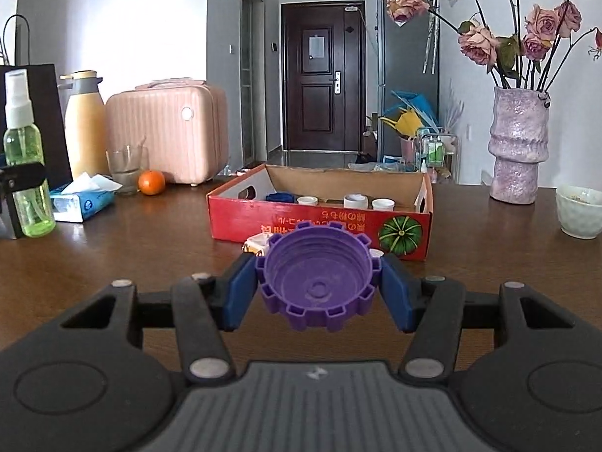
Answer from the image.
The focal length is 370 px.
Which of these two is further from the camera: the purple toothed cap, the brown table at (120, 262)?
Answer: The brown table is more distant.
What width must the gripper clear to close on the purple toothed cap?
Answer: Approximately 42 mm.
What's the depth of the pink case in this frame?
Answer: That's 797 mm.
